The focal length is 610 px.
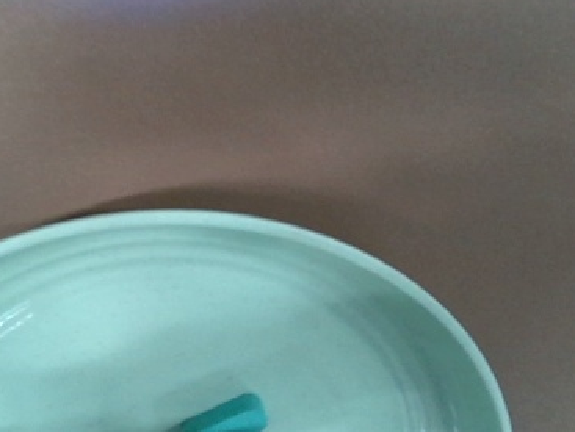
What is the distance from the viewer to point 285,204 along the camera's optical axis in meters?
0.162

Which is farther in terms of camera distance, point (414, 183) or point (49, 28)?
point (414, 183)

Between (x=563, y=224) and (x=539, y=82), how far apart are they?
0.043 m

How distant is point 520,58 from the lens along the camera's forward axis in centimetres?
16.5

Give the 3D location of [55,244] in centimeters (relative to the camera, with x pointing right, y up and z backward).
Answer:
(-5.3, -0.7, -13.3)

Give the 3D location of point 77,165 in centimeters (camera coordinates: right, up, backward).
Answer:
(-5.2, 1.3, -14.7)

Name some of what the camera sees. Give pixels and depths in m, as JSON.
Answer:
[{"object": "green plate", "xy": [127, 306], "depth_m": 0.154}]

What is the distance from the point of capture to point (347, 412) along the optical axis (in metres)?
0.180

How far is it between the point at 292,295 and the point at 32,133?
77mm

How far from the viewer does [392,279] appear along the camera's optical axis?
5.64 inches

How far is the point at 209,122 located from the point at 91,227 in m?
0.044

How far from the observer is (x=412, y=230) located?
173 millimetres

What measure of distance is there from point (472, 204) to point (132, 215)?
0.320 ft

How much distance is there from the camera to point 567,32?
16.5 centimetres

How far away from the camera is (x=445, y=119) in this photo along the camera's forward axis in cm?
16.5

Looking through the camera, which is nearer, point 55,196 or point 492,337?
point 55,196

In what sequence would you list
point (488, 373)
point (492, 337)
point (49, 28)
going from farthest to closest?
point (492, 337) → point (488, 373) → point (49, 28)

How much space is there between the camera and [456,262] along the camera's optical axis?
0.179 meters
